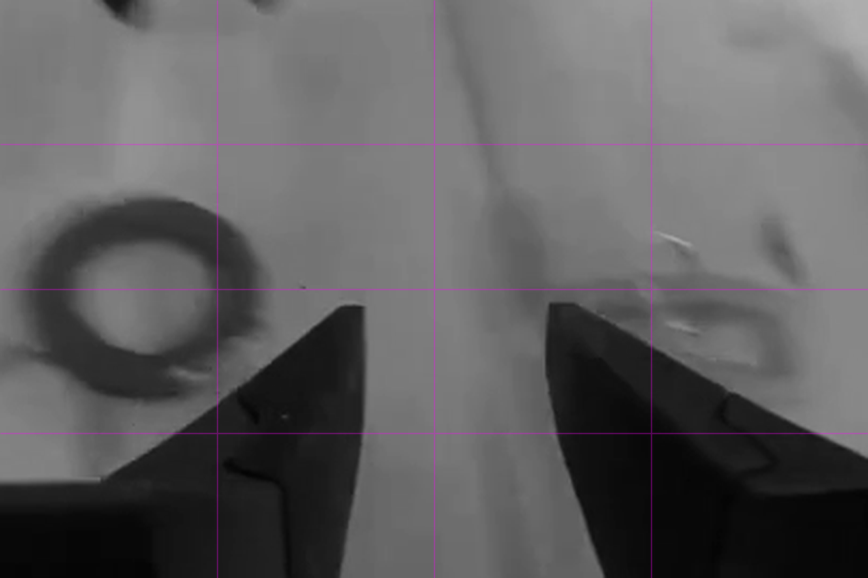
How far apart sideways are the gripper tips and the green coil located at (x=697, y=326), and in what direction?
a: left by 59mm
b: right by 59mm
b
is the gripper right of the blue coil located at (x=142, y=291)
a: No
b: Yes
b
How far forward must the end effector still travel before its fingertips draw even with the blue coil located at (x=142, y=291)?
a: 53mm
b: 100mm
a
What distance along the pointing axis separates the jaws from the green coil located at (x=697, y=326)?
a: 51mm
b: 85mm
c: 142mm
a
